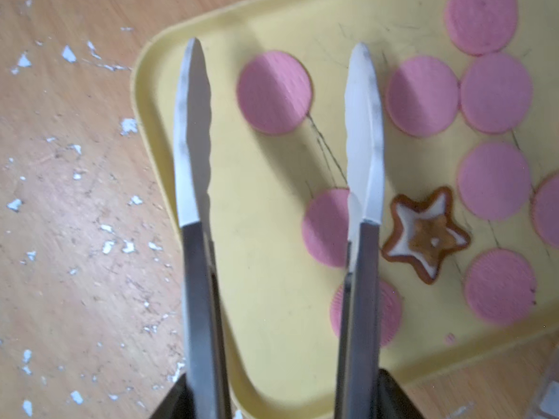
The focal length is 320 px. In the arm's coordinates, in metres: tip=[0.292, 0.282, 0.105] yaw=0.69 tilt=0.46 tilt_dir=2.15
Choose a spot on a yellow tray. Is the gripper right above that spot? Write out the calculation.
Yellow tray: pixel (259, 308)
Where the gripper would land: (269, 296)
Error right in the picture ≈ -0.006 m
Error up in the picture ≈ -0.007 m
Picture right, in the arm's axes = (cos(yaw), sin(yaw)) = (cos(0.69), sin(0.69)) = (0.771, 0.637)
Picture up, in the arm's axes = (-sin(yaw), cos(yaw)) = (-0.637, 0.771)
Move = error right * picture right + error up * picture up = -0.006 * (0.771, 0.637) + (-0.007) * (-0.637, 0.771) = (0.000, -0.009) m
Goal = tip + move = (0.292, 0.282) + (0.000, -0.009) = (0.292, 0.273) m
Distance to move = sqrt(0.000^2 + (-0.009)^2) = 0.009 m
Lined up (within 0.02 m)? 0.009 < 0.02, so yes
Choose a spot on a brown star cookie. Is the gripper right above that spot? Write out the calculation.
Brown star cookie: pixel (427, 233)
Where the gripper would land: (269, 296)
Error right in the picture ≈ 0.086 m
Error up in the picture ≈ 0.037 m
Picture right, in the arm's axes = (cos(yaw), sin(yaw)) = (cos(0.69), sin(0.69)) = (0.771, 0.637)
Picture up, in the arm's axes = (-sin(yaw), cos(yaw)) = (-0.637, 0.771)
Move = error right * picture right + error up * picture up = 0.086 * (0.771, 0.637) + 0.037 * (-0.637, 0.771) = (0.043, 0.083) m
Goal = tip + move = (0.292, 0.282) + (0.043, 0.083) = (0.335, 0.365) m
Distance to move = sqrt(0.043^2 + 0.083^2) = 0.093 m
Lined up (within 0.02 m)? 0.093 >= 0.02, so no
